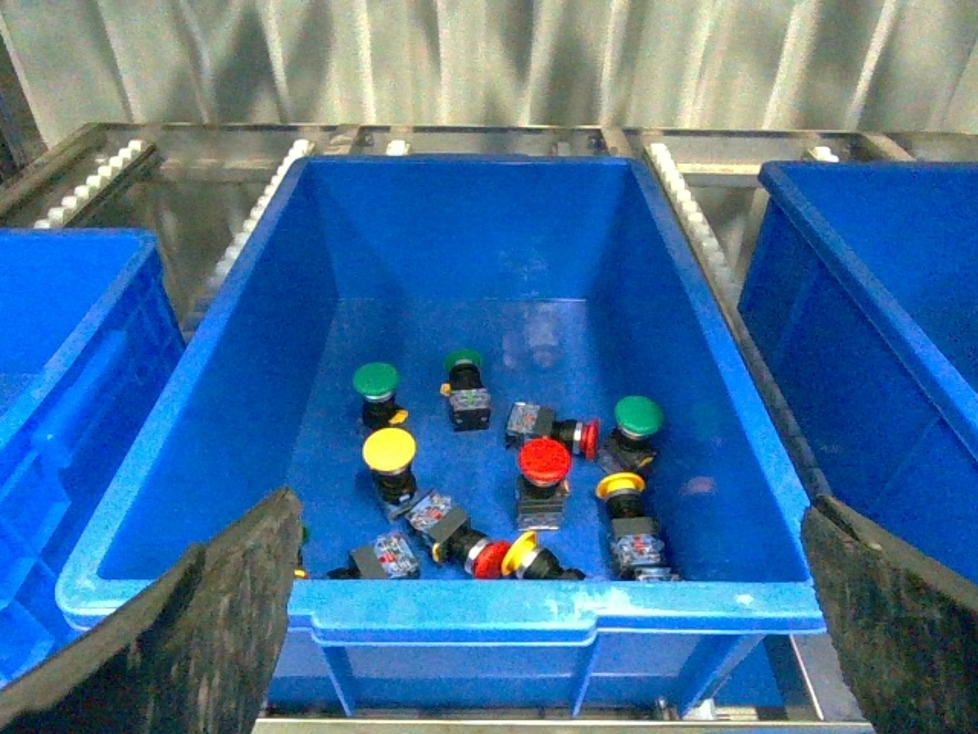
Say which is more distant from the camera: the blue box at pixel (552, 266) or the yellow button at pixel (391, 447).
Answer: blue box
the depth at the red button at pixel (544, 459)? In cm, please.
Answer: 45.5
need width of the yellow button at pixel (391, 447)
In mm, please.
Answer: 39
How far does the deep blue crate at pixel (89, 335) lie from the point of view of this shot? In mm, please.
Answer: 402
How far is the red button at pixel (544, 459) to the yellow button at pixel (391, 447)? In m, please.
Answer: 0.116
